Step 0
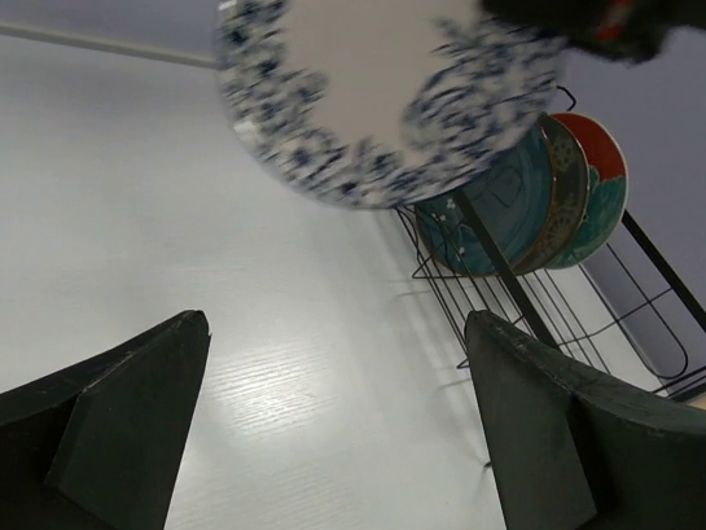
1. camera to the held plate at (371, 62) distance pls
31 cm
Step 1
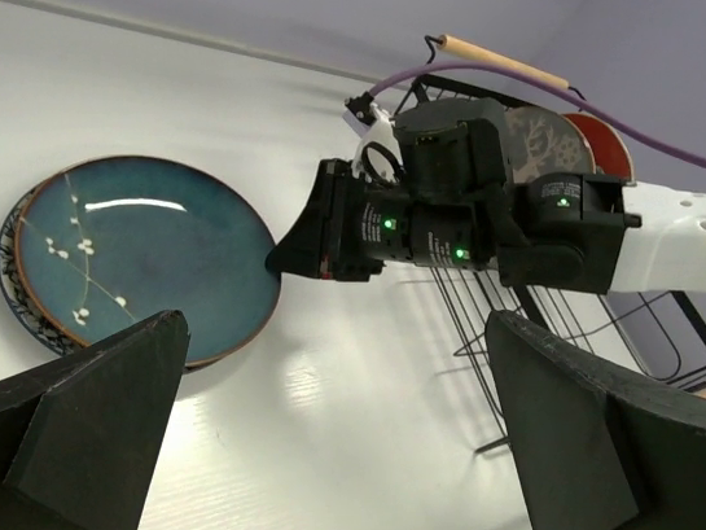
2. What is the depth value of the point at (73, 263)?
40 cm
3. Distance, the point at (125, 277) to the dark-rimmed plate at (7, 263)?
8 cm
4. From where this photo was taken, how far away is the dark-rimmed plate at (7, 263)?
36 cm
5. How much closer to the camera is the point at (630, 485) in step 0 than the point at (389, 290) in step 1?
52 cm
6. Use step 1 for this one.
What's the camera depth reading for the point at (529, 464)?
12 cm
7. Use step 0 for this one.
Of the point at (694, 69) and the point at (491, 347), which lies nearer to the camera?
the point at (491, 347)
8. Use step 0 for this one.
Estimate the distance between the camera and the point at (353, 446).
45 cm
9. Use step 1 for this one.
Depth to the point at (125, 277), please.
42 cm
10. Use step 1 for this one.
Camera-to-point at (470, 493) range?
49 cm
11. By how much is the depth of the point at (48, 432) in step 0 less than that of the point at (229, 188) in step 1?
42 cm
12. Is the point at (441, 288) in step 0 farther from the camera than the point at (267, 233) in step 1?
yes
